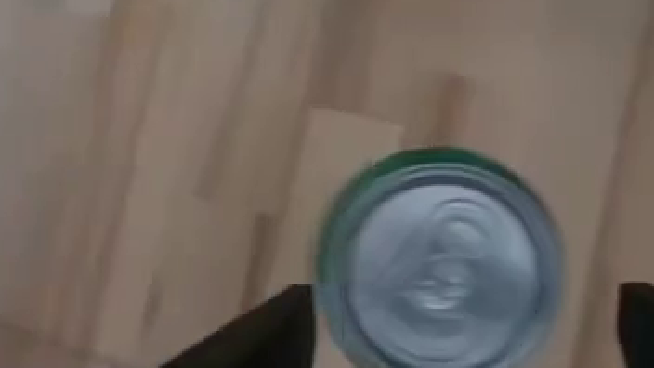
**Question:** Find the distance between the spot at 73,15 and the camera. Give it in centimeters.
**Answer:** 28.4 centimeters

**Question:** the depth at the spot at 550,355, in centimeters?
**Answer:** 25.1 centimeters

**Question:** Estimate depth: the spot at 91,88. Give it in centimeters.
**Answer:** 28.2 centimeters

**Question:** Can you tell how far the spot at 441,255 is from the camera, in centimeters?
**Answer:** 14.0 centimeters

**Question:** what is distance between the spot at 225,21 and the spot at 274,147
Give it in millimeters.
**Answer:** 60 millimeters

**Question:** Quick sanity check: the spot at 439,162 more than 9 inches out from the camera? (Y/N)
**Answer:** N

